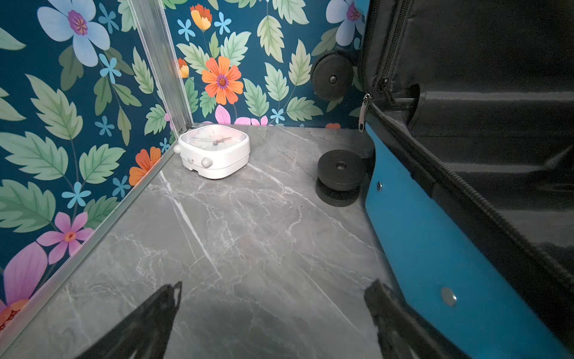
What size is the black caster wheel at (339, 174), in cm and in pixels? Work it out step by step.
Physical size ≈ 7.1 cm
Edge pixels: (330, 204), (347, 151)
Size in pixels = √((347 − 330)² + (204 − 151)²) = 56 px
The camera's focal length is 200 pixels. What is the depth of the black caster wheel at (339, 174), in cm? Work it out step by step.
Depth = focal length × physical size ÷ size in pixels = 200 × 7.1 ÷ 56 = 25.4 cm
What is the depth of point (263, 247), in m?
0.222
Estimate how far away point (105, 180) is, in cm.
31.8
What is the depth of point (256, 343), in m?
0.158
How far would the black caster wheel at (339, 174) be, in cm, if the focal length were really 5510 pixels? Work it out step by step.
Depth = focal length × physical size ÷ size in pixels = 5510 × 7.1 ÷ 56 = 698.6 cm
